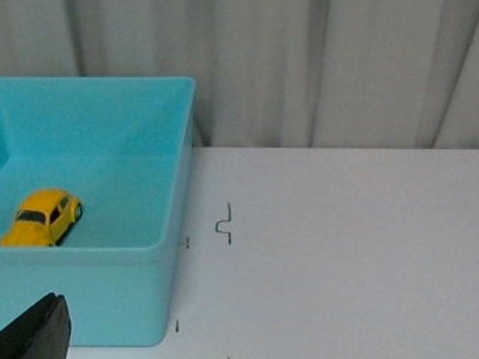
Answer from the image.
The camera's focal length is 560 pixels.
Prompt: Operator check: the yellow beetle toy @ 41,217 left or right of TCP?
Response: I'm going with left.

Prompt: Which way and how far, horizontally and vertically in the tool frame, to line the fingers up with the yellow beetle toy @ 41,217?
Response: Shift 178 millimeters to the left and 204 millimeters down.

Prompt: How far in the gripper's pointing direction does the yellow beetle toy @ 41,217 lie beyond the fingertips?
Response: 331 millimeters more.

